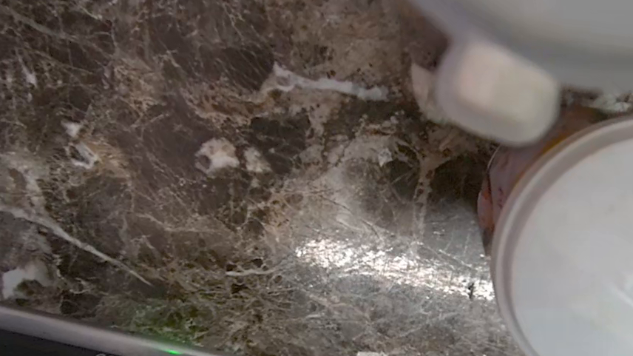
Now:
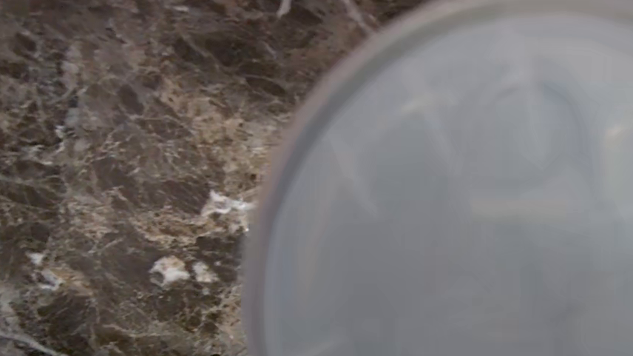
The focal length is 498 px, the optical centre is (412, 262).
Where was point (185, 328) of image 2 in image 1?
[228, 225]
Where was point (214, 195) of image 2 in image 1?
[278, 68]
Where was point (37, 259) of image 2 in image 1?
[73, 130]
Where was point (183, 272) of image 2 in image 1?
[233, 158]
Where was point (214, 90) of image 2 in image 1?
out of view
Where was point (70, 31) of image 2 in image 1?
out of view
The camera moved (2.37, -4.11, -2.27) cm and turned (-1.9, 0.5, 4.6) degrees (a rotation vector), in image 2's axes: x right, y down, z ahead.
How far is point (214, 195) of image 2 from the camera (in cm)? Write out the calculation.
Match in image 1: (278, 68)
Lens distortion: small, but non-square pixels can throw off triangulation
Depth ≈ 19.7 cm
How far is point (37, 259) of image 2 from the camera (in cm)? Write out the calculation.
Match in image 1: (73, 130)
Lens distortion: small, but non-square pixels can throw off triangulation
Depth ≈ 20.7 cm
